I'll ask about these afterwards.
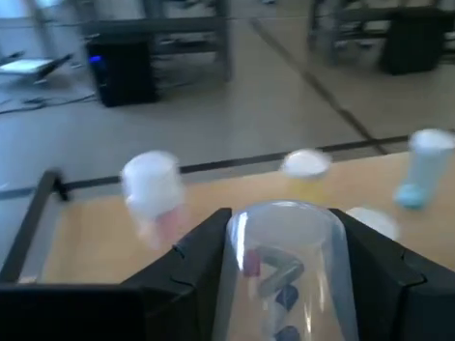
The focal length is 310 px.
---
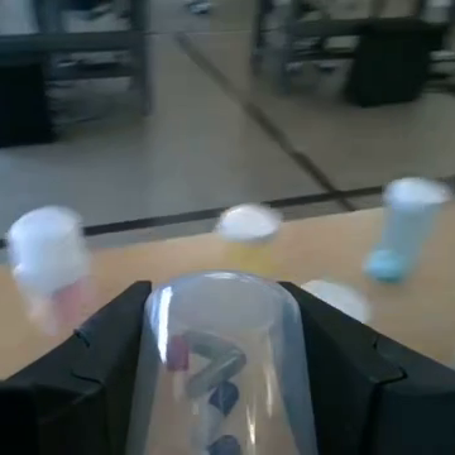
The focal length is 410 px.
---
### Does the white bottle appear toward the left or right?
left

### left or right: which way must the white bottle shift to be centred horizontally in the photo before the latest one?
right

